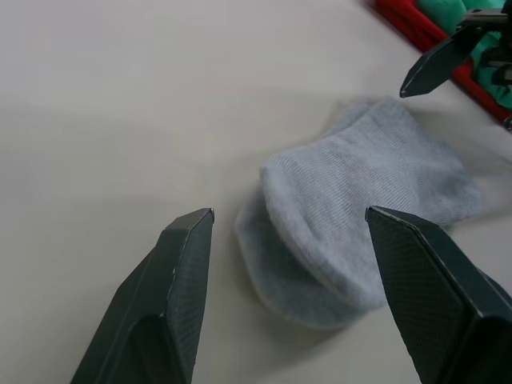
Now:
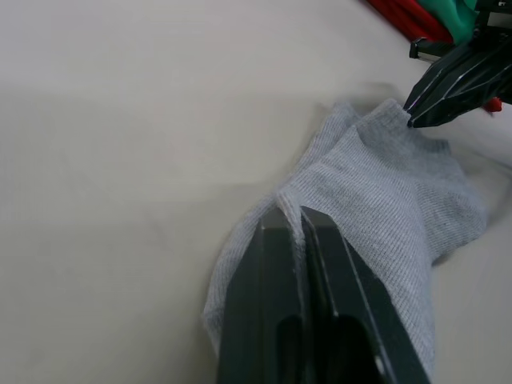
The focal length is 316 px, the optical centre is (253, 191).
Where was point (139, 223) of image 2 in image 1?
[200, 167]
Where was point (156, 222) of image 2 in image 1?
[212, 167]
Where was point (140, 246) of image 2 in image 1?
[200, 182]
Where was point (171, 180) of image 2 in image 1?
[224, 142]
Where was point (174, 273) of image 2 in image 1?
[222, 202]
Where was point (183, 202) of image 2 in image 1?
[232, 157]
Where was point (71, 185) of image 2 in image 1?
[156, 135]
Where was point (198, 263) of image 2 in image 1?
[240, 199]
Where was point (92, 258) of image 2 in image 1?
[167, 184]
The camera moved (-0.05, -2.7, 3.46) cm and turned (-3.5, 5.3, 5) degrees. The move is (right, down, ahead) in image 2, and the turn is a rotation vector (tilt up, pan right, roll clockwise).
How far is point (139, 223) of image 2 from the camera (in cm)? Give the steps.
Same point in image 1: (200, 167)
Lens distortion: small
Corrected for the turn = (200, 167) rotated by (3.5, -5.3, -5) degrees = (166, 153)
Disparity in y = 153 - 223 = -70 px
Pixels from centre = 153 - 191 = -38 px
Depth = (focal length · move down - pixels from centre · move ahead) / disparity = (316 · (-2.7) - (-38) · 3.46) / (-70) = (-853.2 - (-131.48)) / (-70) = -721.72 / (-70) = 10.3 cm
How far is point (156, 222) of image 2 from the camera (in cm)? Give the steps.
Same point in image 1: (212, 167)
Lens distortion: small
Corrected for the turn = (212, 167) rotated by (3.5, -5.3, -5) degrees = (179, 152)
Disparity in y = 152 - 222 = -70 px
Pixels from centre = 152 - 191 = -39 px
Depth = (focal length · move down - pixels from centre · move ahead) / disparity = (316 · (-2.7) - (-39) · 3.46) / (-70) = (-853.2 - (-134.94)) / (-70) = -718.26 / (-70) = 10.3 cm
